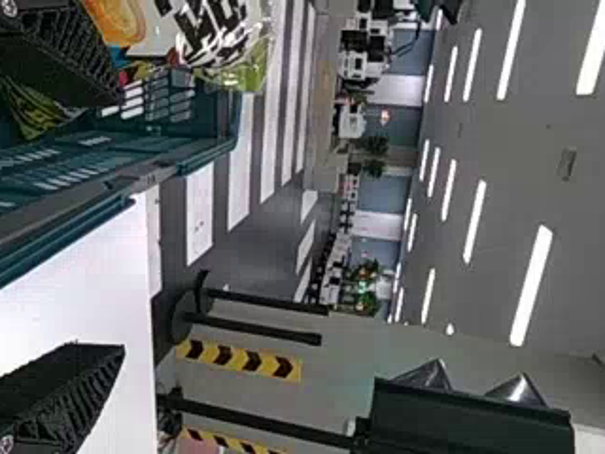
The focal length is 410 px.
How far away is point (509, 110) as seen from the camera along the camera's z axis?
5.448 metres

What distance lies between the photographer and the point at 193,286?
2.702 m

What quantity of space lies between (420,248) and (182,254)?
356.35 inches

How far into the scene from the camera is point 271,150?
14.080ft

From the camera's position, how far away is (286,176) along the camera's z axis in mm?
5231

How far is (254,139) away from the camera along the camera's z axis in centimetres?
361.3

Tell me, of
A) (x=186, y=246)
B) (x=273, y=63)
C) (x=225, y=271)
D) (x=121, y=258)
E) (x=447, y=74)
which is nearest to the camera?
(x=121, y=258)

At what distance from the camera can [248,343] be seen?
2.616 meters

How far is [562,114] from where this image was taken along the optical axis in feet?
12.763

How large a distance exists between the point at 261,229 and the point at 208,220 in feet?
5.082

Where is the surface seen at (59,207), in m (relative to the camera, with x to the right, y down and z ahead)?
(-0.120, -0.010, 0.195)

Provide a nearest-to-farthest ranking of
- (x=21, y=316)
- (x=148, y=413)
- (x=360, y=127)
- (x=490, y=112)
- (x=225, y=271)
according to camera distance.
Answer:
1. (x=21, y=316)
2. (x=148, y=413)
3. (x=225, y=271)
4. (x=490, y=112)
5. (x=360, y=127)

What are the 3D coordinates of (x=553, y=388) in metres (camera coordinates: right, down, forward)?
(1.480, 0.960, 2.506)

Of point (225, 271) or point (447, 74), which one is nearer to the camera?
point (225, 271)

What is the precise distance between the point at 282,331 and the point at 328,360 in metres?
0.391

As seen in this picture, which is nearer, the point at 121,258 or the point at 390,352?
the point at 121,258

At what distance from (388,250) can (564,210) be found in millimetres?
11616

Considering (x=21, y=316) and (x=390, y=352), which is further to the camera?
(x=390, y=352)

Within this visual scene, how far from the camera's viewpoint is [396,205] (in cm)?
1494.5

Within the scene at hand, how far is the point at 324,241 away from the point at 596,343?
9.231 metres

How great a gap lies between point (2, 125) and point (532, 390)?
2.017m

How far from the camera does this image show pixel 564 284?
343.3cm

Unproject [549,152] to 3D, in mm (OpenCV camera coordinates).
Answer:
(2378, -724, 4081)
